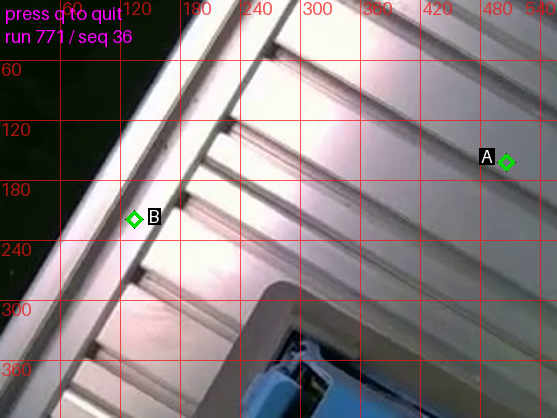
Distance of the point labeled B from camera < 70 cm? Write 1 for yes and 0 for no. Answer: 1
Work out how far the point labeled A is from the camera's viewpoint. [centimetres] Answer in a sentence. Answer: Seen from the camera, the point labeled A lies at a depth of 35.8 cm.
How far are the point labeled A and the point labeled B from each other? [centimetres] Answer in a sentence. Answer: Going straight from the point labeled A to the point labeled B covers 17.2 cm.
